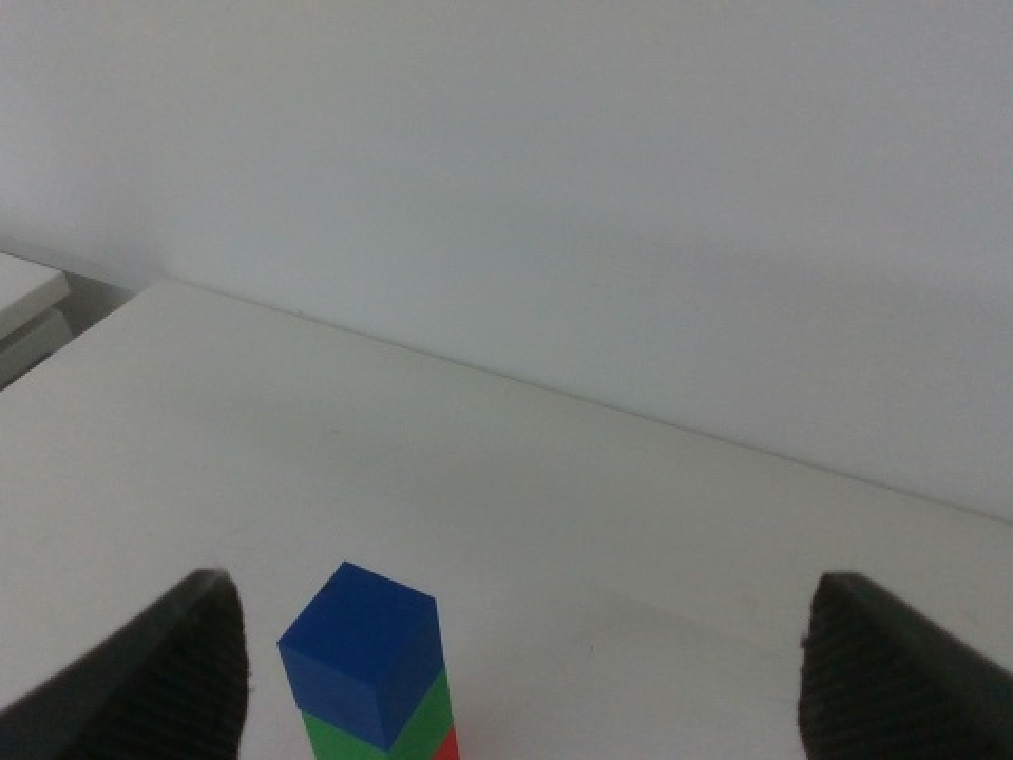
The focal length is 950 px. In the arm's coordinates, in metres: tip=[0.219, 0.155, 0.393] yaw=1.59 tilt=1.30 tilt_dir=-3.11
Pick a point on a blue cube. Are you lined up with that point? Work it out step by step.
Blue cube: pixel (355, 638)
Where the gripper would land if lowered straight down: below the image
Error right in the image ≈ -0.067 m
Error up in the image ≈ 0.175 m
Image right, in the arm's axes = (cos(yaw), sin(yaw)) = (cos(1.59), sin(1.59)) = (-0.019, 1.000)
Image up, in the arm's axes = (-sin(yaw), cos(yaw)) = (-1.000, -0.019)
Move = error right · image right + error up · image up = -0.067 · (-0.019, 1.000) + 0.175 · (-1.000, -0.019) = (-0.174, -0.070) m
New position = tip + move = (0.219, 0.155) + (-0.174, -0.070) = (0.045, 0.085) m
Length of the move = √((-0.174)² + (-0.070)²) = 0.188 m
Lined up (within 0.02 m)? 0.188 ≥ 0.02, so no
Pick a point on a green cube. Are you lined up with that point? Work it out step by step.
Green cube: pixel (416, 727)
Where the gripper would land if lowered straight down: below the image
Error right in the image ≈ -0.046 m
Error up in the image ≈ 0.171 m
Image right, in the arm's axes = (cos(yaw), sin(yaw)) = (cos(1.59), sin(1.59)) = (-0.019, 1.000)
Image up, in the arm's axes = (-sin(yaw), cos(yaw)) = (-1.000, -0.019)
Move = error right · image right + error up · image up = -0.046 · (-0.019, 1.000) + 0.171 · (-1.000, -0.019) = (-0.170, -0.049) m
New position = tip + move = (0.219, 0.155) + (-0.170, -0.049) = (0.049, 0.106) m
Length of the move = √((-0.170)² + (-0.049)²) = 0.177 m
Lined up (within 0.02 m)? 0.177 ≥ 0.02, so no
